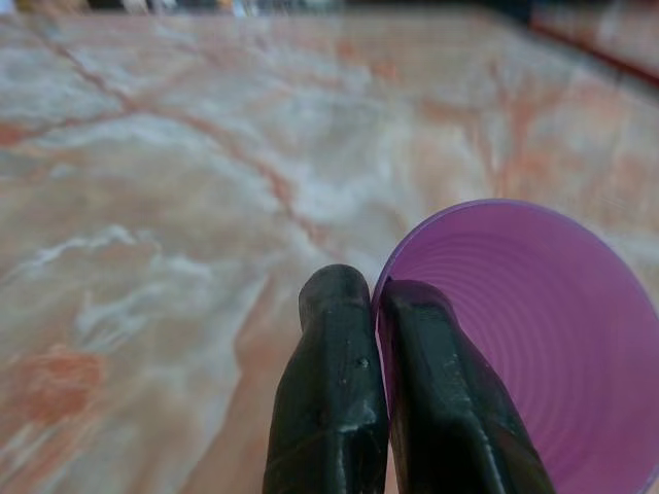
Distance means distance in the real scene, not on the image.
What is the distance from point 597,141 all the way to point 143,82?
0.51m

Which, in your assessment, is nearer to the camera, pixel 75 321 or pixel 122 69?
pixel 75 321

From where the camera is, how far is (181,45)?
0.56m

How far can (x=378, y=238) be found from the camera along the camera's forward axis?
0.983 ft

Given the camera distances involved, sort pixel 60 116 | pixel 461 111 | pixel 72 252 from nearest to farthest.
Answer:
1. pixel 72 252
2. pixel 60 116
3. pixel 461 111

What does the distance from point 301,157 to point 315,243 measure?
0.11 metres

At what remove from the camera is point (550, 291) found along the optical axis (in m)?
0.12

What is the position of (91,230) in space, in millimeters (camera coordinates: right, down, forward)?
(-165, -13, 284)

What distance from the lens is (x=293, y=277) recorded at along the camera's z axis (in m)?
0.27

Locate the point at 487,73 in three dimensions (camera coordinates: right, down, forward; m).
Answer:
(0.218, -0.243, 0.568)

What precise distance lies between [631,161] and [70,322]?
0.51 meters

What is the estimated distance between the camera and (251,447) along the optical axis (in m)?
0.19

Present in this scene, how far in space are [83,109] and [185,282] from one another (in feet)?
0.88

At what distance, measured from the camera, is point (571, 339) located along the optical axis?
0.387ft

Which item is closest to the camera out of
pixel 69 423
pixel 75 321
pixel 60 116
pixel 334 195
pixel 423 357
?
pixel 423 357

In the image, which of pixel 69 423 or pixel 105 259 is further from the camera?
pixel 105 259

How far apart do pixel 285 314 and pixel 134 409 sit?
91mm

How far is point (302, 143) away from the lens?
0.39 m

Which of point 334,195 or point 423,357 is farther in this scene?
point 334,195

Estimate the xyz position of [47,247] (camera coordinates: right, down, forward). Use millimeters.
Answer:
(-185, -1, 270)

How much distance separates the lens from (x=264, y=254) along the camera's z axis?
0.915 feet

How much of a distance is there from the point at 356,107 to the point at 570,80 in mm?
346

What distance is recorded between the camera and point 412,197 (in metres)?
0.34
